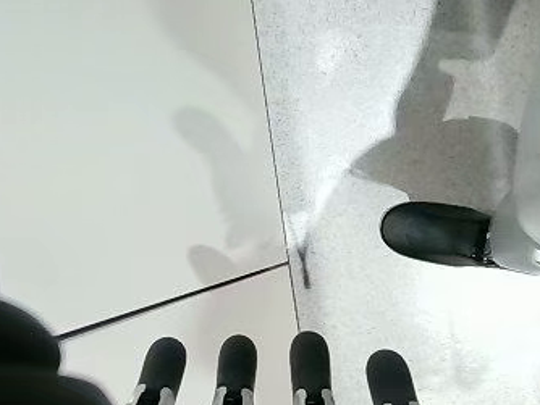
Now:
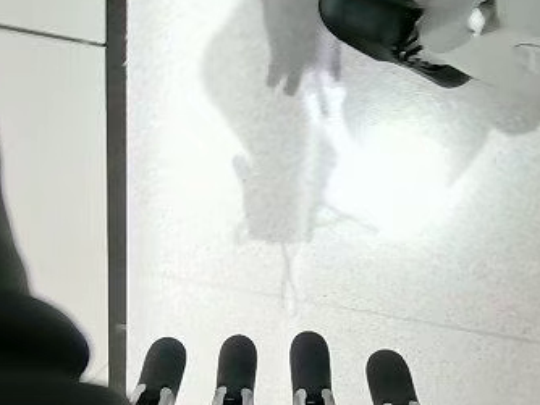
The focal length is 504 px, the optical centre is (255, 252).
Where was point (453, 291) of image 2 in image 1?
out of view
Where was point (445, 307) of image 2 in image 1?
out of view
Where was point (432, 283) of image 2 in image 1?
out of view
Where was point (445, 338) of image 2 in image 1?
out of view
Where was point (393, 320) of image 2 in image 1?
out of view
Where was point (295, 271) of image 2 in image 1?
out of view
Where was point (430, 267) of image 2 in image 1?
out of view
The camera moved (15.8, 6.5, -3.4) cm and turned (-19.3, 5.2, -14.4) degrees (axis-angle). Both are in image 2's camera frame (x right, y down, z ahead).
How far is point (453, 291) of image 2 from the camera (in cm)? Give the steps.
In image 1: out of view, so can't triangulate
Depth by eye ~ 66.3 cm
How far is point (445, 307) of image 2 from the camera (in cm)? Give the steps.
In image 1: out of view, so can't triangulate
Depth by eye ~ 67.2 cm
